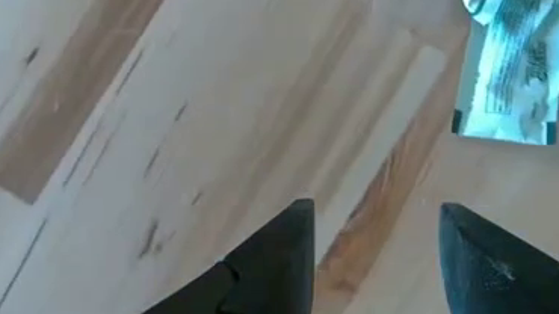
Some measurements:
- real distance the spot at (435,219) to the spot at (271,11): 9 cm.
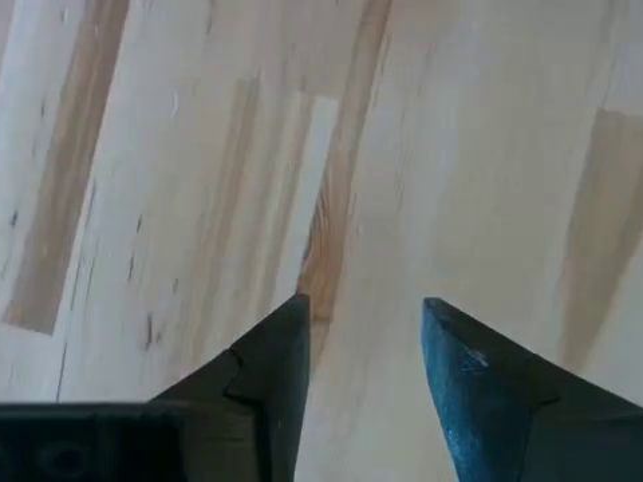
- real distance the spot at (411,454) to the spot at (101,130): 17 cm.
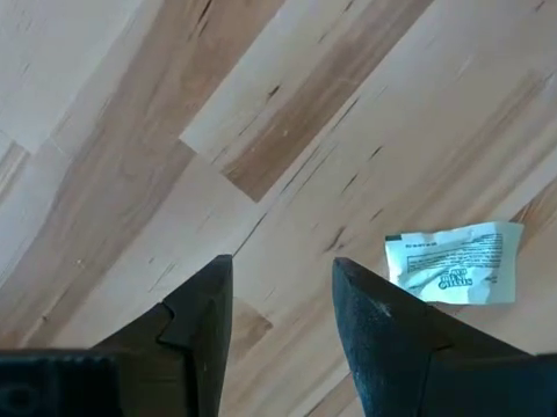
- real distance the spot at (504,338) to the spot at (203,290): 16 cm.
